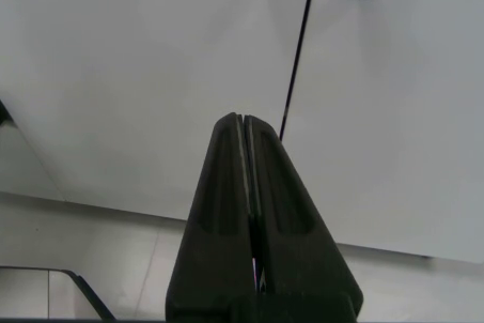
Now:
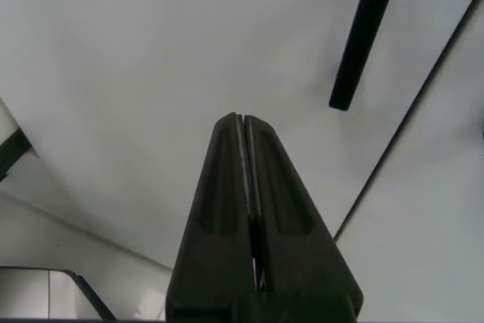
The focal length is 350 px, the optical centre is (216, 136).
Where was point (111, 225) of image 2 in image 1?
[93, 184]
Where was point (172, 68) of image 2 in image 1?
out of view
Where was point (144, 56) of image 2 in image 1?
out of view
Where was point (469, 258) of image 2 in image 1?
[374, 100]
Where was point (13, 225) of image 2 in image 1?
out of view
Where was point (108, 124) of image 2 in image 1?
[90, 59]
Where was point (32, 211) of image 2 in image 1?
[5, 205]
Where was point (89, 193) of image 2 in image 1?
[70, 150]
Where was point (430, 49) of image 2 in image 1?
out of view
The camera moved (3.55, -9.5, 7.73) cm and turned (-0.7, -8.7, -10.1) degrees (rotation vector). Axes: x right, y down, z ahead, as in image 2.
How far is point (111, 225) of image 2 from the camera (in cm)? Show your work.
Match in image 1: (93, 184)
Lens distortion: small
Without the rotation = (93, 184) rotated by (0.7, 8.7, 10.1) degrees = (144, 161)
Parallax in y = 161 - 225 = -64 px
Pixels from centre = 161 - 136 = 25 px
Depth = (focal length × move down - pixels from centre × move ahead) / parallax = (350 × (-9.5) - 25 × 7.73) / (-64) = (-3325 - 193.25) / (-64) = -3518.25 / (-64) = 55.0 cm
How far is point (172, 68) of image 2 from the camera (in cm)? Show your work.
Match in image 1: out of view, so can't triangulate
Depth ≈ 22.4 cm
